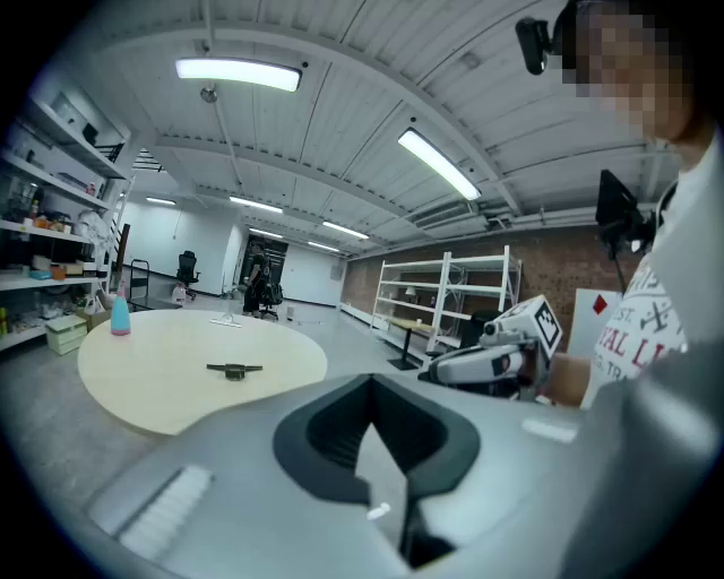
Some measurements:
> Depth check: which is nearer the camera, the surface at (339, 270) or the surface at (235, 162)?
For the surface at (339, 270) versus the surface at (235, 162), closer to the camera is the surface at (235, 162).
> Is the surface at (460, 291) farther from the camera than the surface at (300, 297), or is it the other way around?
Seen from the camera, of the surface at (460, 291) and the surface at (300, 297) the further one is the surface at (300, 297).
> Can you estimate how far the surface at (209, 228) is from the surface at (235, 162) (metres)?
The surface at (235, 162) and the surface at (209, 228) are 2.51 metres apart.
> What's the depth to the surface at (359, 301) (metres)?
The distance from the camera to the surface at (359, 301) comes out to 5.05 metres.
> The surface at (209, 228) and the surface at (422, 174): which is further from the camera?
Between the surface at (209, 228) and the surface at (422, 174), the more distant from the lens is the surface at (209, 228).
